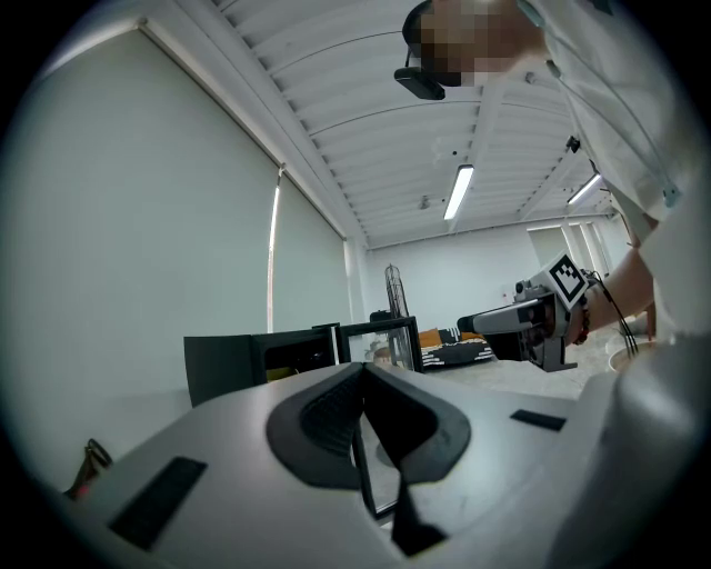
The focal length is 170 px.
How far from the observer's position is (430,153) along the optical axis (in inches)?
68.32

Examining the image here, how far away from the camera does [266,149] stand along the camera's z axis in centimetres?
115.7

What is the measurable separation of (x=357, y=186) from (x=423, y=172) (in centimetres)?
98.4

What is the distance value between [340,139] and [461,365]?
12.425ft

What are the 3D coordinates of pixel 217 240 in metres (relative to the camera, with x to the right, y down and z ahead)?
(-0.776, -0.237, 0.752)

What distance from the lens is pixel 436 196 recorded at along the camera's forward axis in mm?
2547

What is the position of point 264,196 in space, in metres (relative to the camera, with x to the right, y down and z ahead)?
(-0.756, -0.712, 1.173)

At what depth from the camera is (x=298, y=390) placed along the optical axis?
6.7cm

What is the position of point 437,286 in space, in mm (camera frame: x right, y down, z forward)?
(1686, 59, 3369)

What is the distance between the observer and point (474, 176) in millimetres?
2034

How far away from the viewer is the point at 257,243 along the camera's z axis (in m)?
1.061

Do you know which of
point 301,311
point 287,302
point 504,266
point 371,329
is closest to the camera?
point 371,329

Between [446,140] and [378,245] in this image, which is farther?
[378,245]

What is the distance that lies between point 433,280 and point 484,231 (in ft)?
5.900

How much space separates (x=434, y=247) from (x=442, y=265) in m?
0.451

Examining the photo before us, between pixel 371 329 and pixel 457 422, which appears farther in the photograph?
pixel 371 329

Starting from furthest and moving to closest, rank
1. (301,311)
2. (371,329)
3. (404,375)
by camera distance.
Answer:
1. (301,311)
2. (371,329)
3. (404,375)

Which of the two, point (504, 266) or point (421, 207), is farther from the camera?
point (504, 266)

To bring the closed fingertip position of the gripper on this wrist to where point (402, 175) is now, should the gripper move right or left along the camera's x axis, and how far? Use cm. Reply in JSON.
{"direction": "right", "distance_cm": 62.8}

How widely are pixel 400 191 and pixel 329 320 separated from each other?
2.204 m

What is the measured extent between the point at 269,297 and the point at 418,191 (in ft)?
8.609

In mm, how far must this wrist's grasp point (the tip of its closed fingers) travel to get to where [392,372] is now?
22

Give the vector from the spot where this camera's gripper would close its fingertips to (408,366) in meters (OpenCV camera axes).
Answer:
(0.230, 0.339, 0.618)

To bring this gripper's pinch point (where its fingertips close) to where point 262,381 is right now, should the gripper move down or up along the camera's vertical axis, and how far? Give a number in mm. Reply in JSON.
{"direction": "down", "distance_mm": 149}

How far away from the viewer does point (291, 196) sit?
156.8 cm

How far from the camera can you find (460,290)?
126.84 inches

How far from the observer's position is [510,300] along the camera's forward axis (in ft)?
9.444
